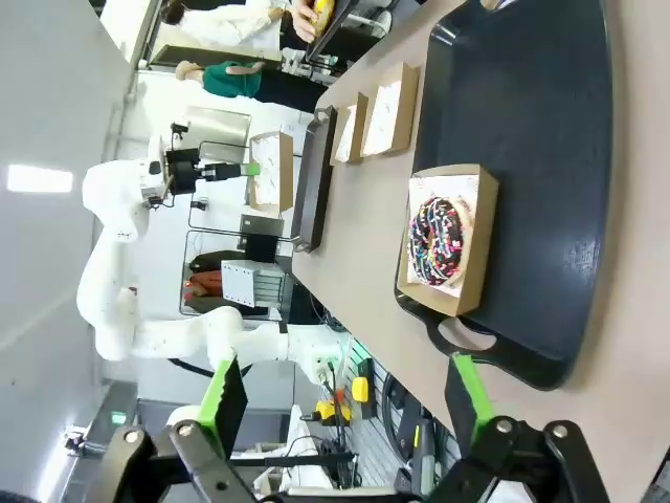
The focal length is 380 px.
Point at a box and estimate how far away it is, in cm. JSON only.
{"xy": [387, 131], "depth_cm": 57.8}
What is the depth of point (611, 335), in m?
0.215
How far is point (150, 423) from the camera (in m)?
4.171
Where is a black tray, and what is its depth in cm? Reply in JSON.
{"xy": [517, 86], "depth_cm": 32.1}
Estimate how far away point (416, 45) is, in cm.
55.1
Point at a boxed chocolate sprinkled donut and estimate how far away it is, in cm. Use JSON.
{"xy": [452, 198], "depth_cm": 37.5}
